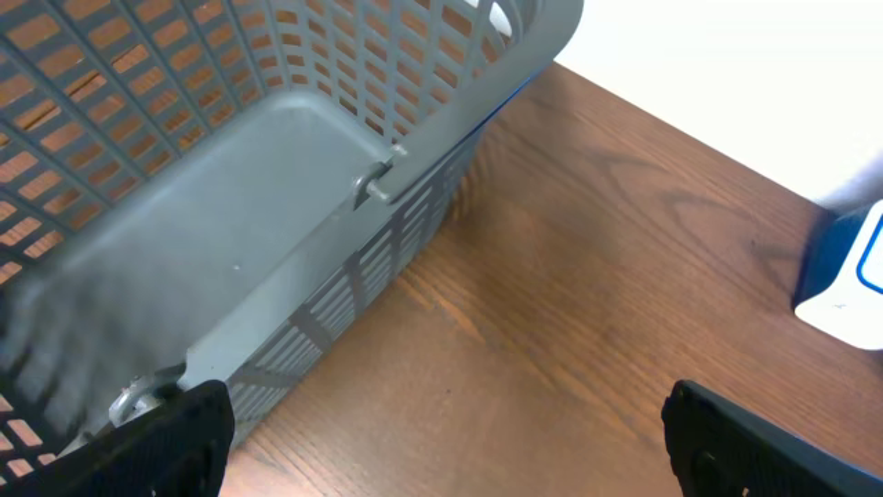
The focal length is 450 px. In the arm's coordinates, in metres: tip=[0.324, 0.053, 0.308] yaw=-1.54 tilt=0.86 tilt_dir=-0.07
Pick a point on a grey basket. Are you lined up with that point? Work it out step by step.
Grey basket: at (301, 109)
Going straight down, the gripper lands at: (401, 431)
Offset right in the image ≈ -0.120 m
Offset up in the image ≈ 0.312 m
Image right, in the arm's axes = (cos(yaw), sin(yaw)) = (cos(-1.54), sin(-1.54)) = (0.031, -1.000)
Image up, in the arm's axes = (-sin(yaw), cos(yaw)) = (1.000, 0.031)
Move = offset right × image right + offset up × image up = -0.120 × (0.031, -1.000) + 0.312 × (1.000, 0.031) = (0.308, 0.130) m
Goal = tip + move = (0.324, 0.053) + (0.308, 0.130) = (0.632, 0.183) m
Length of the move = √(0.308² + 0.130²) = 0.334 m
Lined up (within 0.02 m)? 0.334 ≥ 0.02, so no
